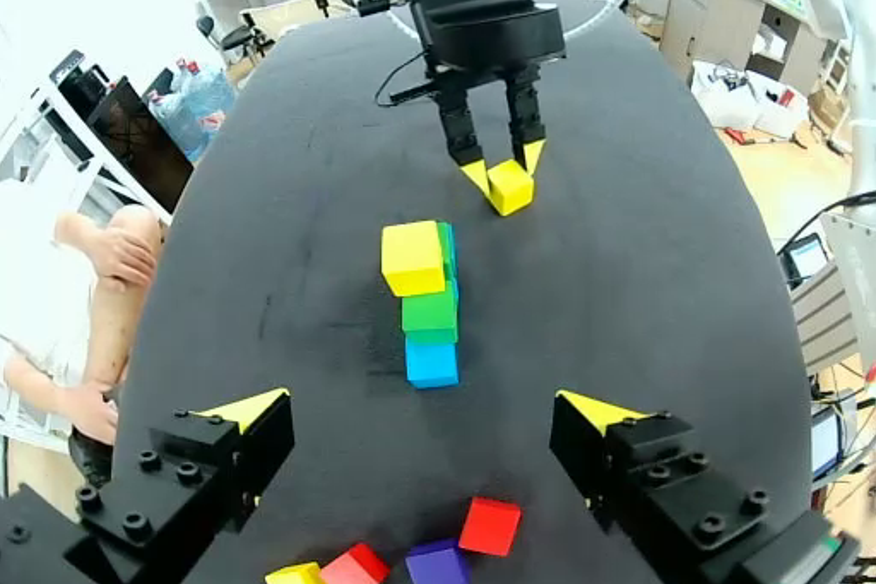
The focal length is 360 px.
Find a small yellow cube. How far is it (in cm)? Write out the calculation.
Pixel: (512, 187)
Endpoints: (499, 164), (520, 207)
Apparent span = √((520 - 499)² + (207 - 164)²) = 48 px
Physical span ≈ 4.0 cm
Distance = focal length · physical span / apparent span = 360 · 4.0 / 48 = 30.0 cm
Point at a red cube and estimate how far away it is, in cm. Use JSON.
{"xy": [490, 531], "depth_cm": 16.2}
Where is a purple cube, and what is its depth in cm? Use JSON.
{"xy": [435, 564], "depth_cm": 15.6}
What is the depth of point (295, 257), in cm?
31.3
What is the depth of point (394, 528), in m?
0.19
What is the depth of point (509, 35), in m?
0.15
